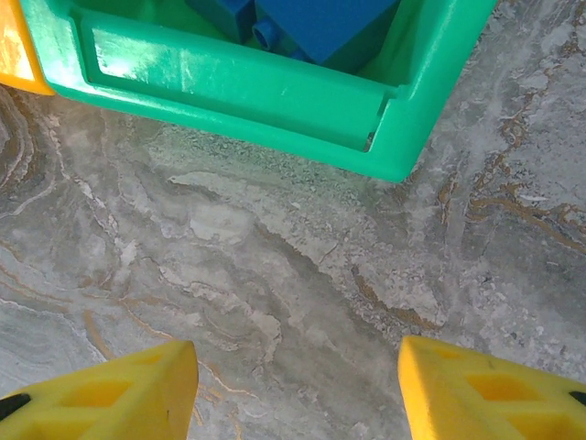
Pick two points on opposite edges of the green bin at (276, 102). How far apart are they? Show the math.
True span: about 12.1 cm
Edges: (55, 90), (450, 90)
Span in the image = 450 - 55 = 395 px
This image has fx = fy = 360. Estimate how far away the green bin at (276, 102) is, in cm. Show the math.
Depth = focal length * true span / span in the image = 360 * 12.1 / 395 = 11.0 cm
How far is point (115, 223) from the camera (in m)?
0.14
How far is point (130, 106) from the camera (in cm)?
11.5
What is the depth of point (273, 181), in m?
0.14
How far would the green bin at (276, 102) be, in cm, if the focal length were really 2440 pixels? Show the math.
Depth = focal length * true span / span in the image = 2440 * 12.1 / 395 = 74.7 cm
